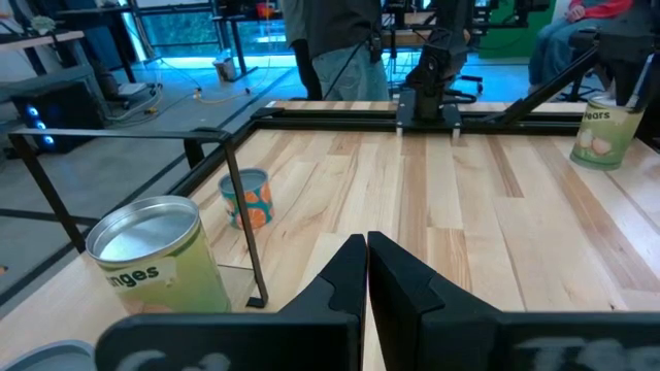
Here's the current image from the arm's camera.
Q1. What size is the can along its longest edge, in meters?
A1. 0.093

